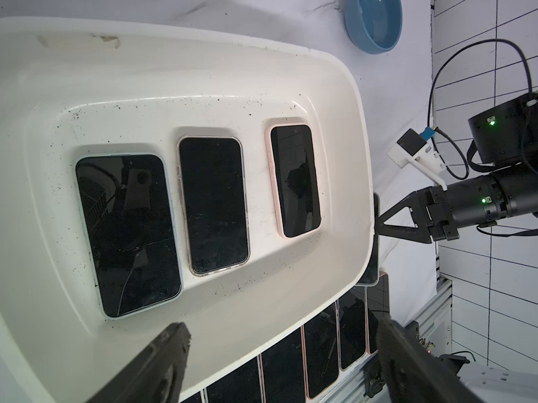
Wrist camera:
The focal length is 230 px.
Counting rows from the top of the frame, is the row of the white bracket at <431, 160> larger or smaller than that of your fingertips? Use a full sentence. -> The row number is smaller for the white bracket at <431, 160>.
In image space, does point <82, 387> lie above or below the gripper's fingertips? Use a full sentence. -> Point <82, 387> appears below the gripper's fingertips in the shot.
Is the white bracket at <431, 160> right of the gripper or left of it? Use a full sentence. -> With respect to the fingers, the white bracket at <431, 160> is located on the right.
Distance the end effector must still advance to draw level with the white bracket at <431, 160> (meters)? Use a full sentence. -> Counting only the direction the gripper points, the white bracket at <431, 160> is ahead of the jaw tips by 0.221 meters.
